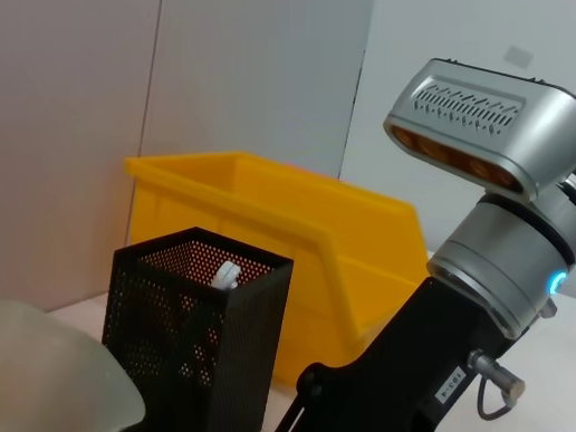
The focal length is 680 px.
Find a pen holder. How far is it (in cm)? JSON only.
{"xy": [194, 343], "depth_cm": 34.1}
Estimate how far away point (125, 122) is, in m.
0.528
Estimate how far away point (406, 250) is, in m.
0.546
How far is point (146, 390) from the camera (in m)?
0.356
